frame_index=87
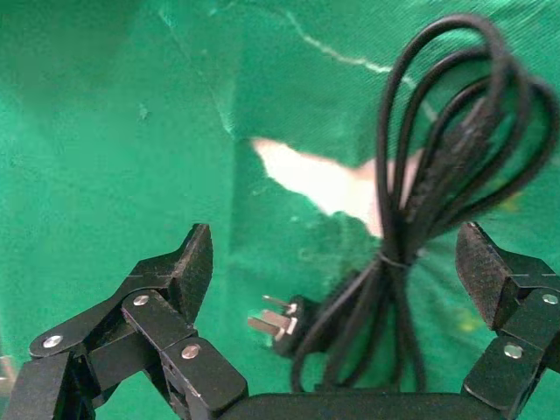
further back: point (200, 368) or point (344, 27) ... Point (344, 27)
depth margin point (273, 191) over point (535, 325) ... 13.1 cm
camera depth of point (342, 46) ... 17.9 cm
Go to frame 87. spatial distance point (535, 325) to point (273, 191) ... 15.1 cm
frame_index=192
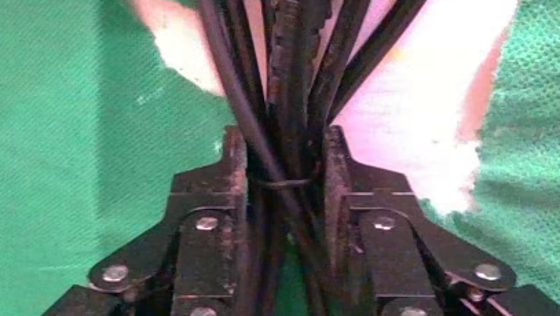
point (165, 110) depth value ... 18.6 cm
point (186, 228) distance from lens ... 11.8 cm
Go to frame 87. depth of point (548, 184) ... 15.7 cm
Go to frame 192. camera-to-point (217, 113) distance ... 18.1 cm
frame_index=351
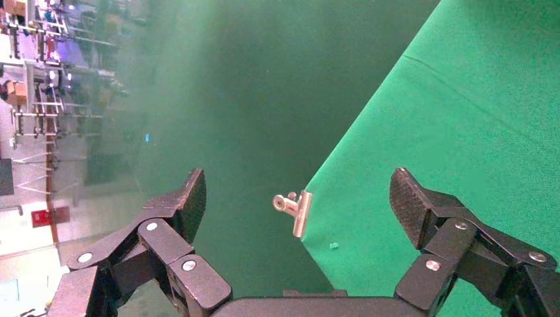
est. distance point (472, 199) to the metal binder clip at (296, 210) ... 23.1 cm
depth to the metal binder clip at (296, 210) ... 43.7 cm
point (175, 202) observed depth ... 12.2 cm
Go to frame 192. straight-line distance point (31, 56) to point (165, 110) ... 5.1 cm
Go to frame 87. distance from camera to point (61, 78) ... 26.2 cm
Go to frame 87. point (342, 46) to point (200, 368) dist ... 15.5 cm
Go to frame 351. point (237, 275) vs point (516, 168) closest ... Point (516, 168)
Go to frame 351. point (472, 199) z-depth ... 27.8 cm
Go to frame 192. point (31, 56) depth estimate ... 19.4 cm
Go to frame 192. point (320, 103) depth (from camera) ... 15.4 cm
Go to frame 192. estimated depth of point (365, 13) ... 14.6 cm
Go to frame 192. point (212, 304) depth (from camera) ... 9.8 cm
